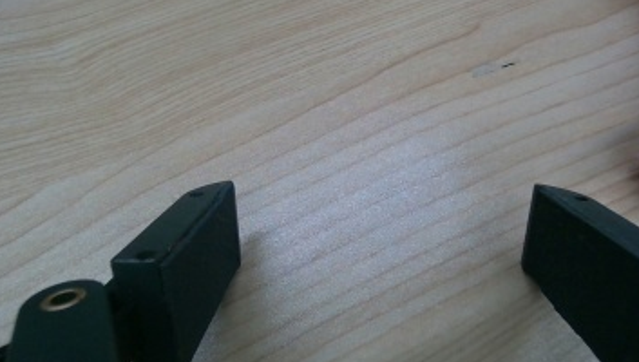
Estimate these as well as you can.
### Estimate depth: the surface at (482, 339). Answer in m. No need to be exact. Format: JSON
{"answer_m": 0.09}

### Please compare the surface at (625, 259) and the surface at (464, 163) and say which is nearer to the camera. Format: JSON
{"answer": "surface at (625, 259)"}

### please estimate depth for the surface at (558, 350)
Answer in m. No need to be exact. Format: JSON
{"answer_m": 0.09}

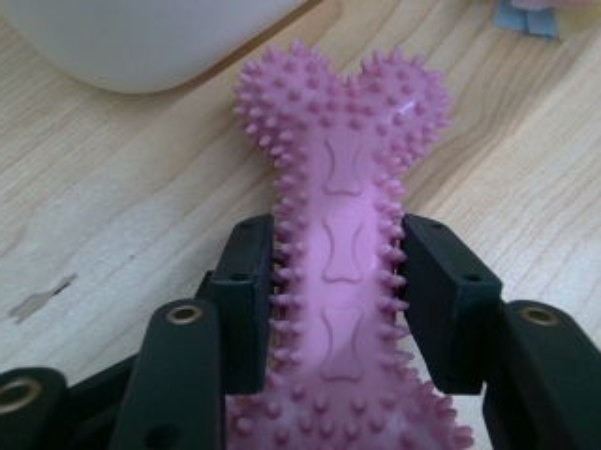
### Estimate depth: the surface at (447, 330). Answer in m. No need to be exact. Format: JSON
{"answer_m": 0.08}

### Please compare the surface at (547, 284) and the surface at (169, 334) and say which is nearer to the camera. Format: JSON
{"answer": "surface at (169, 334)"}

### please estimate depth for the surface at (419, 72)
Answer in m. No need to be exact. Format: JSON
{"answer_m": 0.10}

